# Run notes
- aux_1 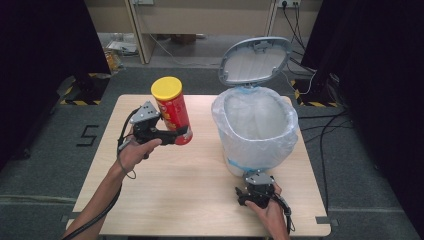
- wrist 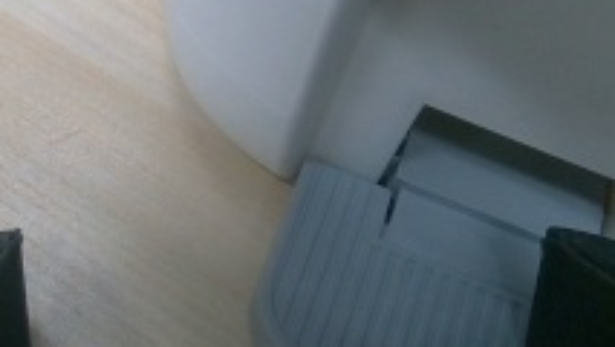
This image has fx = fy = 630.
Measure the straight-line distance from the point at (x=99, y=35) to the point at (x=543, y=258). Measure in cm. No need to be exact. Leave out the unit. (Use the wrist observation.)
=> 10
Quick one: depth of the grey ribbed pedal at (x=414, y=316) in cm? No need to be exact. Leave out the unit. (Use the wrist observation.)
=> 11
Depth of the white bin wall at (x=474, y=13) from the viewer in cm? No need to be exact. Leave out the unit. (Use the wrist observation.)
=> 9
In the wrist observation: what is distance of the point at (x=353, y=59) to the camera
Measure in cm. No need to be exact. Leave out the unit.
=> 10
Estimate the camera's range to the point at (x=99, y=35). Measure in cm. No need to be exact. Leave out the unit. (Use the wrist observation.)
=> 14
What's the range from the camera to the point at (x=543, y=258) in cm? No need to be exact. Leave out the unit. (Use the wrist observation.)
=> 9
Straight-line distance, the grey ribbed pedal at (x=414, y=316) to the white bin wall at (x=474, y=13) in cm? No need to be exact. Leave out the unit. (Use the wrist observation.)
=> 5
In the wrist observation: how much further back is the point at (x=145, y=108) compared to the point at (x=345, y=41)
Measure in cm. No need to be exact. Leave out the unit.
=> 4
